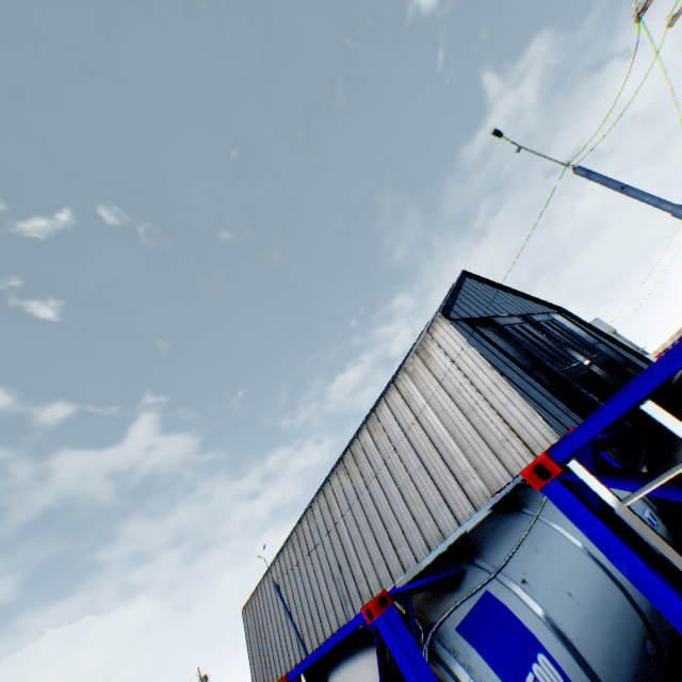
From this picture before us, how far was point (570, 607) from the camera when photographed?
163 inches

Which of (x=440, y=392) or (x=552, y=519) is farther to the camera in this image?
(x=440, y=392)

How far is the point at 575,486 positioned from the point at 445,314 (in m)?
18.4

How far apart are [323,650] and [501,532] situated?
2916 mm

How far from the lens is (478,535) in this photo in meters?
5.10

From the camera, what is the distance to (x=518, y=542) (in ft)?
15.9

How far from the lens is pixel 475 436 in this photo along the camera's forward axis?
17094 millimetres

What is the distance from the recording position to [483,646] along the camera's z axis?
347cm

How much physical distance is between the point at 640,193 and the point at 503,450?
445 inches

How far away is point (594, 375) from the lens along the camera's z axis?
73.9ft

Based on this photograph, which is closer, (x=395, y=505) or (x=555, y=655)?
(x=555, y=655)

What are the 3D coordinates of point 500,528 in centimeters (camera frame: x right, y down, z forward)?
(242, 284, 518)

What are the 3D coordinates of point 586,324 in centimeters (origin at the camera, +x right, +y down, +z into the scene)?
(2456, -165, 3409)

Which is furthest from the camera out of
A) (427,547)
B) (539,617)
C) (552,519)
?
(427,547)

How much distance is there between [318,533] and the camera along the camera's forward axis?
29.4m

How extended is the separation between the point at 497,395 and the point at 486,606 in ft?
45.0

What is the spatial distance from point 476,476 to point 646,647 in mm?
13234

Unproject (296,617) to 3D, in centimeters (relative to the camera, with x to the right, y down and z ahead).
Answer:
(-410, 2565, 3162)

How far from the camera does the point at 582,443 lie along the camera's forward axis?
1.91 metres

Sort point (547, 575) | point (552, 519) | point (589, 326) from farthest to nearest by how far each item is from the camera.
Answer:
point (589, 326) > point (552, 519) > point (547, 575)

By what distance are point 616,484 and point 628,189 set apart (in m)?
10.6

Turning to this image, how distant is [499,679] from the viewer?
10.6 feet
